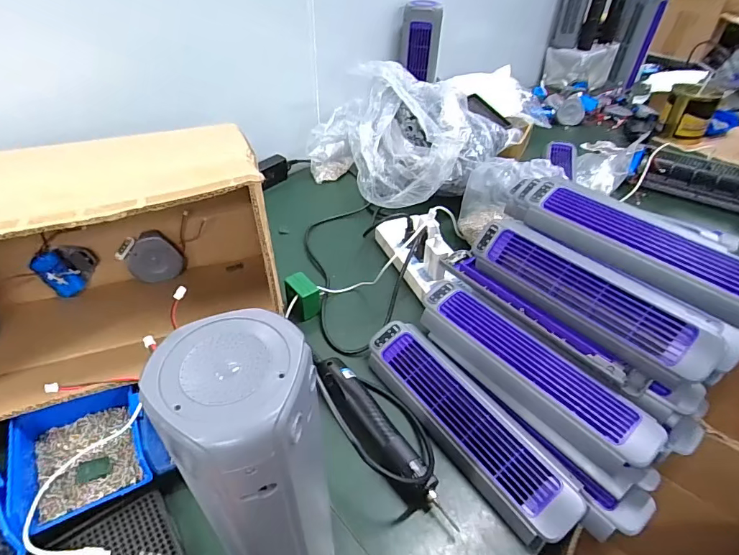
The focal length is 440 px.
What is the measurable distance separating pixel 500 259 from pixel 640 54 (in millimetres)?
1205

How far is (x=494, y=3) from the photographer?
1.579m

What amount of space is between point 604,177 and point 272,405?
3.430 ft

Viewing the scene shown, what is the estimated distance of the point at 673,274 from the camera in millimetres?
481

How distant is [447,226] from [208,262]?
1.393ft

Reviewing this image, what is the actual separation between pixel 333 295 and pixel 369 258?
12.7 cm

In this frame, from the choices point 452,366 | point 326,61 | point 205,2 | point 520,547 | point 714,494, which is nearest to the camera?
point 520,547

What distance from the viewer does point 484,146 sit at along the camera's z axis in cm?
89.9

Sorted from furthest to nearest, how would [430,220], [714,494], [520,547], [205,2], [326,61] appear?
[326,61], [714,494], [205,2], [430,220], [520,547]

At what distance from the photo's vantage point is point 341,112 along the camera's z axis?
95.3cm

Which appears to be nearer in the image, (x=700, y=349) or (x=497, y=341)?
(x=700, y=349)

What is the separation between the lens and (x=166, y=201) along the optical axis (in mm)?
403

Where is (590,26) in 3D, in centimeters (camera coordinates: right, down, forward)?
(72.0, -81.6, 141.8)

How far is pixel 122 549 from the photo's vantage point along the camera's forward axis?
0.415 meters

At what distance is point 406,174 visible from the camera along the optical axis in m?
0.840

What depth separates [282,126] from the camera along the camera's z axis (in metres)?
0.964

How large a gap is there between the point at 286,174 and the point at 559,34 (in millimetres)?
1133

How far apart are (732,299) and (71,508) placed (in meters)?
0.697

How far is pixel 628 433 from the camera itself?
0.445 metres

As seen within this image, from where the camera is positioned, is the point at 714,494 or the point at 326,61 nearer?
the point at 714,494

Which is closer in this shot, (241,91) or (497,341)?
(497,341)

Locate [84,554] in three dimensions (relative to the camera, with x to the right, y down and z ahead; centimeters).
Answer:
(-26.5, 25.7, 40.4)

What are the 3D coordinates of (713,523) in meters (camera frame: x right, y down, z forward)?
(0.837, 0.598, 1.060)
